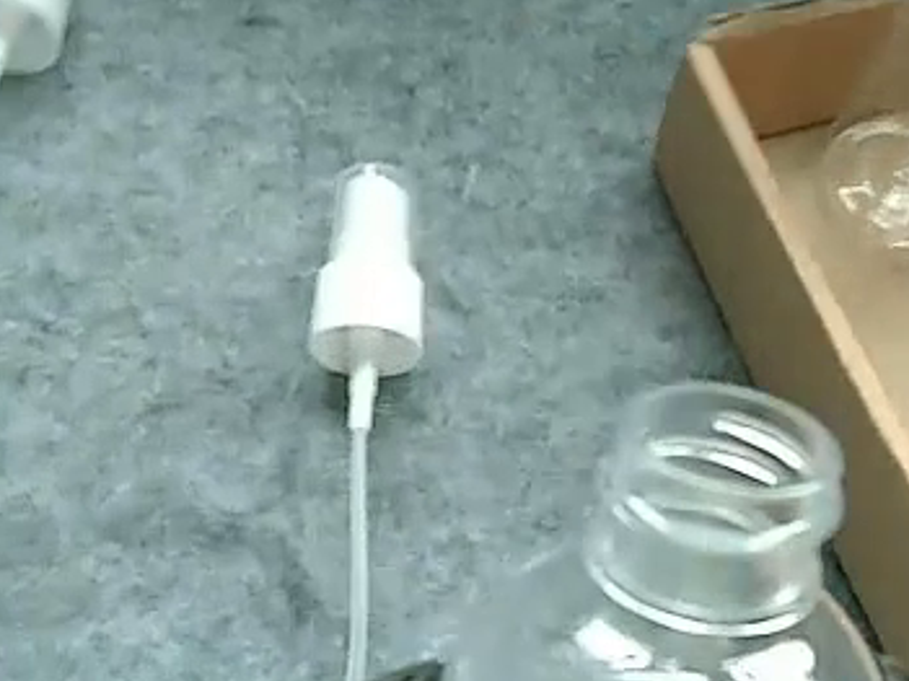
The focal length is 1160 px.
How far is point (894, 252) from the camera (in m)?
0.285
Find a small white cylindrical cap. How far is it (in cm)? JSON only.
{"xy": [369, 288], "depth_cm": 23.4}
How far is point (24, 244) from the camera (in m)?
0.247
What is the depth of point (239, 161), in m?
0.263
